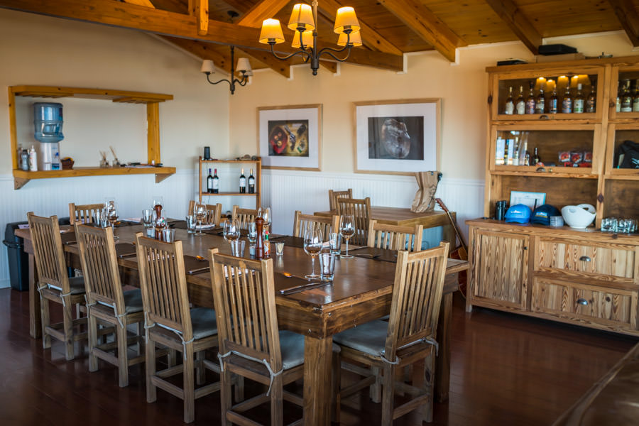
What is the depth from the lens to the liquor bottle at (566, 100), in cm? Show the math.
Opposite edges: (567, 84), (566, 113)
True size across the line of sight ≈ 24.5 cm
Apparent size = √((567 − 566)² + (113 − 84)²) = 29 px
Focal length ≈ 580 px
Distance from the camera = focal length × true size ÷ apparent size = 580 × 24.5 ÷ 29 = 490.0 cm
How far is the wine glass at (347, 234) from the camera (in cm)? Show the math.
Opposite edges: (347, 215), (347, 258)
True size across the line of sight ≈ 26.5 cm
Apparent size = 258 − 215 = 43 px
Distance from the camera = focal length × true size ÷ apparent size = 580 × 26.5 ÷ 43 = 357.4 cm
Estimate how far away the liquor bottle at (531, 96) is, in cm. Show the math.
Opposite edges: (532, 82), (530, 114)
True size across the line of sight ≈ 27.6 cm
Apparent size = √((532 − 530)² + (114 − 82)²) = 32 px
Distance from the camera = focal length × true size ÷ apparent size = 580 × 27.6 ÷ 32 = 500.2 cm
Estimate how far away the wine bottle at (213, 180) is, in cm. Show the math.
Opposite edges: (214, 168), (214, 193)
True size across the line of sight ≈ 33.3 cm
Apparent size = 193 − 168 = 25 px
Distance from the camera = focal length × true size ÷ apparent size = 580 × 33.3 ÷ 25 = 772.6 cm
